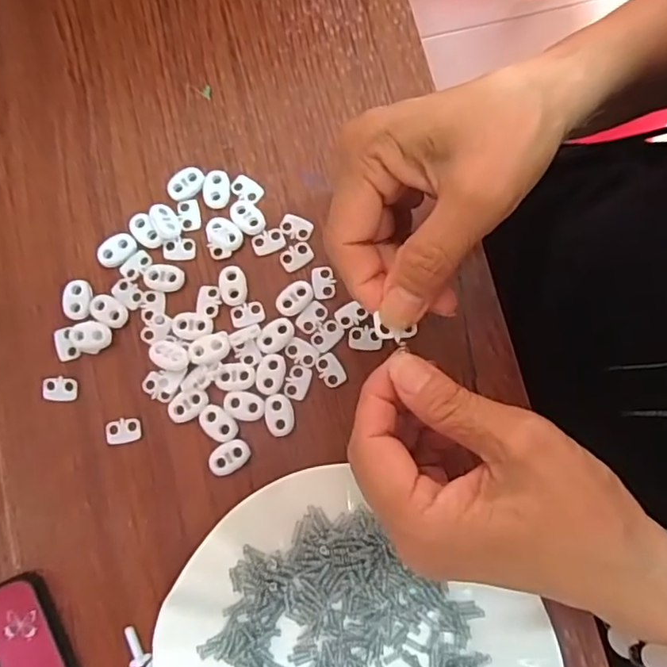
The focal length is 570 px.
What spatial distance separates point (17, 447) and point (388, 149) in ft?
0.841

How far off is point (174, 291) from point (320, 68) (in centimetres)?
16.7

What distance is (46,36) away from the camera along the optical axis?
35.7 centimetres

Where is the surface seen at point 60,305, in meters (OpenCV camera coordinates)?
(-0.156, -0.016, 0.328)

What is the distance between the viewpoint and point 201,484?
308mm

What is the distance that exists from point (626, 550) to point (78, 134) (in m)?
0.355

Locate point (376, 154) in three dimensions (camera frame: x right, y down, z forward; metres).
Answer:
(0.016, -0.069, 0.218)

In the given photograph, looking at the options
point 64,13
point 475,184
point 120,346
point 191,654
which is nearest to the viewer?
point 475,184

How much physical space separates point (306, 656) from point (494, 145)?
0.258 meters

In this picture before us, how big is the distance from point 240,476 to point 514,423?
0.161 m

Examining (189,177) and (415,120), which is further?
(189,177)

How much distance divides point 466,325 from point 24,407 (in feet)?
0.819

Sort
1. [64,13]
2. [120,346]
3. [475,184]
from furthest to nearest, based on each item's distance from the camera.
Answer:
1. [64,13]
2. [120,346]
3. [475,184]

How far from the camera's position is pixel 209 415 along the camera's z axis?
0.313 m

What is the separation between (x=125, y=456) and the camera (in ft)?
1.034

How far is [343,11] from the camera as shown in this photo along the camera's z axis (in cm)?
35.5

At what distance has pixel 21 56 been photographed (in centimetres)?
35.4

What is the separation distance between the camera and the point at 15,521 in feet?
1.022

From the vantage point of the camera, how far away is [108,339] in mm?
319

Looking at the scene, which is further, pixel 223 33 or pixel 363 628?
pixel 223 33

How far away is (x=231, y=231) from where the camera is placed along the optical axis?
32.9 cm

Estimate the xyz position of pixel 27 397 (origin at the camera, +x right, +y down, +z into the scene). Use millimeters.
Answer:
(-170, 36, 320)

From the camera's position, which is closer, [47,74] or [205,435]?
[205,435]
